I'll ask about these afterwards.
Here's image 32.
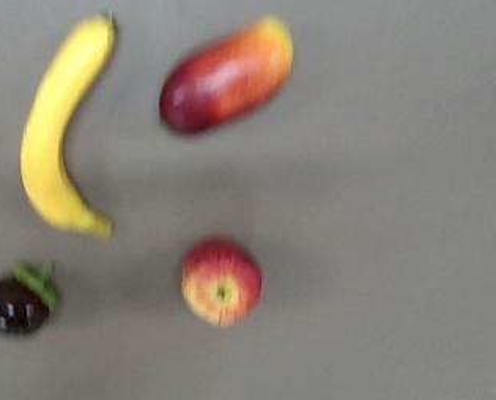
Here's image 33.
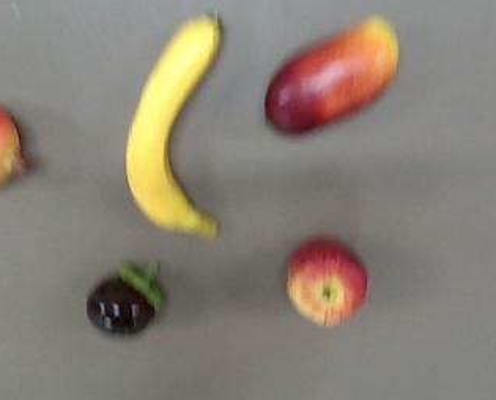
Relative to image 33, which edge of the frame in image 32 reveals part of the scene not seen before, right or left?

Right

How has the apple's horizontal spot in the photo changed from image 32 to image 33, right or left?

Right

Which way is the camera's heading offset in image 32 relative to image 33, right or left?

Right

